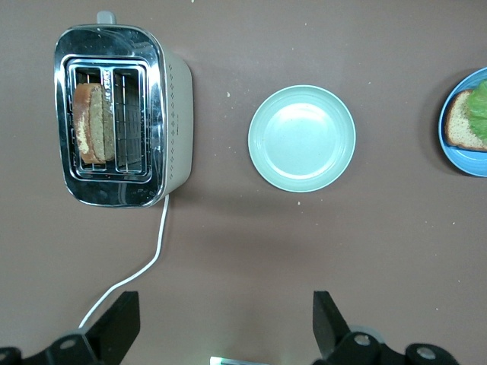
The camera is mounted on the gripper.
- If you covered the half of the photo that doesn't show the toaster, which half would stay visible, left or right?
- Left
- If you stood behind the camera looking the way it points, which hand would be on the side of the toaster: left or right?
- Left
